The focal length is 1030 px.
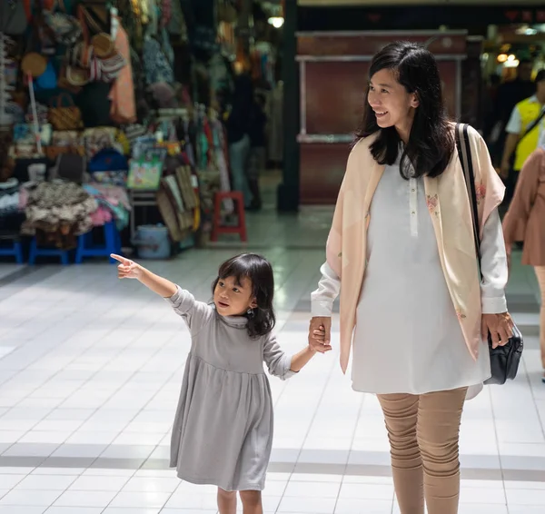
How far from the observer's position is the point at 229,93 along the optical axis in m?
16.5

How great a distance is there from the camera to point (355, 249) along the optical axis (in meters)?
3.10

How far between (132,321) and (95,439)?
8.77 ft

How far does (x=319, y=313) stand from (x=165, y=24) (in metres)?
9.49

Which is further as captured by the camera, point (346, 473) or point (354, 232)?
point (346, 473)

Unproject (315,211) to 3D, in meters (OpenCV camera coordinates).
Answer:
(0.59, -0.63, 14.12)

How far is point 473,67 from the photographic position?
14.5 meters

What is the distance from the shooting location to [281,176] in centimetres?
2031

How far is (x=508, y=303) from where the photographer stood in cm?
796

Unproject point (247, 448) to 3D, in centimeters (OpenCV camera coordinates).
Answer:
(-8, 61, 329)

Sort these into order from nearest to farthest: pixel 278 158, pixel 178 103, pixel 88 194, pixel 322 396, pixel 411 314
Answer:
1. pixel 411 314
2. pixel 322 396
3. pixel 88 194
4. pixel 178 103
5. pixel 278 158

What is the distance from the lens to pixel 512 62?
18875mm

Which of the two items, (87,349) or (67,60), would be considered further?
(67,60)

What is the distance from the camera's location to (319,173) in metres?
14.0

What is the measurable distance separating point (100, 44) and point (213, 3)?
151 inches

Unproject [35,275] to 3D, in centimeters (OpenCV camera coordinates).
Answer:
(-213, 17, 928)

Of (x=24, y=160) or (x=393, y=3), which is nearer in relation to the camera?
(x=24, y=160)

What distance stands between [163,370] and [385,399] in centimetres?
307

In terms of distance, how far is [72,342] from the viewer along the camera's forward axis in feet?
22.4

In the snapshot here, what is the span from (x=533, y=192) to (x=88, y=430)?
2.59 m

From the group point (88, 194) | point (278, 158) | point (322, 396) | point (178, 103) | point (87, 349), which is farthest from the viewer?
point (278, 158)

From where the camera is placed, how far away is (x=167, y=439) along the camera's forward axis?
477cm

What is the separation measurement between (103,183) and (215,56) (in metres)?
5.29
